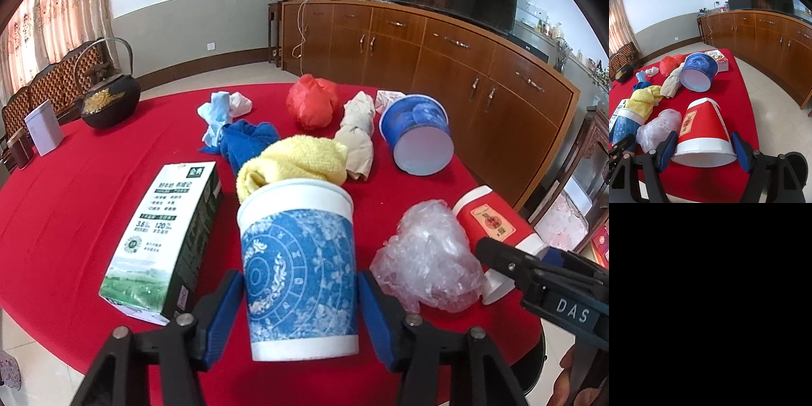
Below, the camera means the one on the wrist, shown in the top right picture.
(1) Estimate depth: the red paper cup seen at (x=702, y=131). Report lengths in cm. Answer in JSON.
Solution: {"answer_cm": 9.1}
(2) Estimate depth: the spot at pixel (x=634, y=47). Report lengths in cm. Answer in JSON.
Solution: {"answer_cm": 163.3}
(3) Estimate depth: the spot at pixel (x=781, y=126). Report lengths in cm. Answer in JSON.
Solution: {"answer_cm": 57.2}
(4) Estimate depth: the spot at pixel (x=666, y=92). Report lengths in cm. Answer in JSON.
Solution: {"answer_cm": 21.4}
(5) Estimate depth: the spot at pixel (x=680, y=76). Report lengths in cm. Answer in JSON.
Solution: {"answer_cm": 19.4}
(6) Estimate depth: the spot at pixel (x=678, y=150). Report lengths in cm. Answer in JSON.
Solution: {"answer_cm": 8.0}
